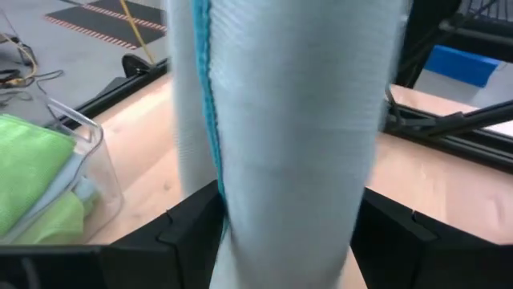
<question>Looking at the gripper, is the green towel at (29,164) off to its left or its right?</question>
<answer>Left for the green towel at (29,164).</answer>
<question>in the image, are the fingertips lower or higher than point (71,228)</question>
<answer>In the image, the fingertips appear higher than point (71,228).</answer>
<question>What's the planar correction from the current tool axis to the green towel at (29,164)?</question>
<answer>Shift 23.1 centimeters to the left and 4.4 centimeters down.</answer>
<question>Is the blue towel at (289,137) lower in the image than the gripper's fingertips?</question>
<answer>No.</answer>
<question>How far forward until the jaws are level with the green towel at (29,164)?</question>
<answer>12.8 centimeters from the fingertips.</answer>
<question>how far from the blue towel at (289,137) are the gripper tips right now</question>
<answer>Estimated at 5.0 centimeters.</answer>
